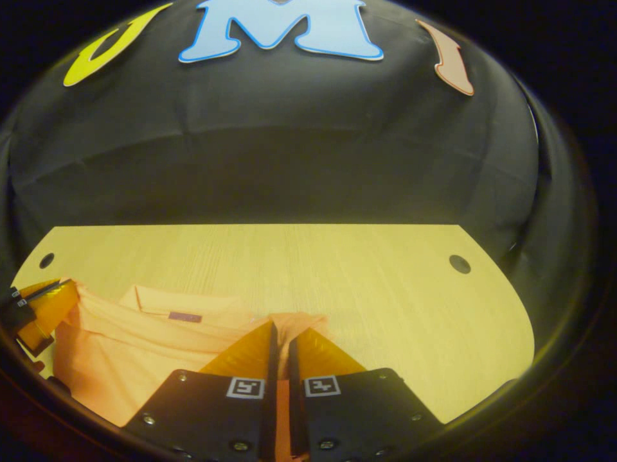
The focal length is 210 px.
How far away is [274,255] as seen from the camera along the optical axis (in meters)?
0.292

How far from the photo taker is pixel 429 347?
17.6 centimetres

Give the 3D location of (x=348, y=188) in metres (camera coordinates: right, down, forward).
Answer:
(0.074, -0.088, 0.364)

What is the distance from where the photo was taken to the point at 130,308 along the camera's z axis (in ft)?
0.477

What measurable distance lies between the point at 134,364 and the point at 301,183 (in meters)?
0.379

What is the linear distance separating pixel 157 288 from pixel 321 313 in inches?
8.29

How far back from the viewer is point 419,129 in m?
0.307

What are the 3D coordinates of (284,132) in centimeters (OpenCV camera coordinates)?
(-3.3, -17.8, 28.9)

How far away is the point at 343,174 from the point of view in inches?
13.65

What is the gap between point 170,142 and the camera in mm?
255

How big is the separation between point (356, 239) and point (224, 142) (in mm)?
287

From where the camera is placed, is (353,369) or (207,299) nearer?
(353,369)

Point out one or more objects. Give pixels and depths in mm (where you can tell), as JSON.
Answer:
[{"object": "small dark label", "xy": [184, 316], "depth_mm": 173}, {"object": "shirt", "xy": [125, 353]}, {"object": "table", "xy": [382, 289], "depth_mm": 256}]

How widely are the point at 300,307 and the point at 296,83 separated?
0.363 m

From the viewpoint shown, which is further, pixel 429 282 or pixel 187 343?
pixel 429 282

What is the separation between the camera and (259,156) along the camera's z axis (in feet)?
1.003

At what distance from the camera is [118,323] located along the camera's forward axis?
12.5cm

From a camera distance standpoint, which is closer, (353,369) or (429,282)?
(353,369)
